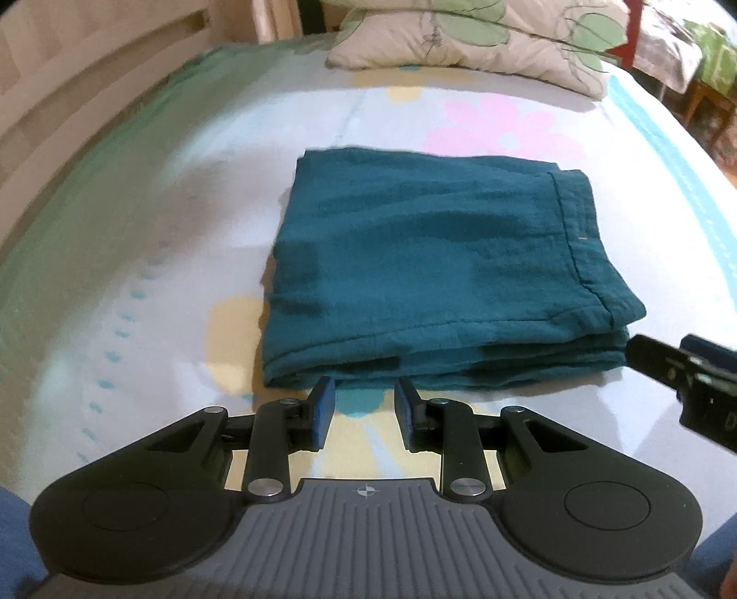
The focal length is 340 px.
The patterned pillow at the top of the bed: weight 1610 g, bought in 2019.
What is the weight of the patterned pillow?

The patterned pillow's weight is given as 1610 g.

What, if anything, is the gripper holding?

Nothing

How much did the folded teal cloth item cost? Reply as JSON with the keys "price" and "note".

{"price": null, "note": "The photo doesn't show what it cost, so I can't tell."}

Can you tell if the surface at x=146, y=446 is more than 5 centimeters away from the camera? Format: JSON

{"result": true}

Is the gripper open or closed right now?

It's open

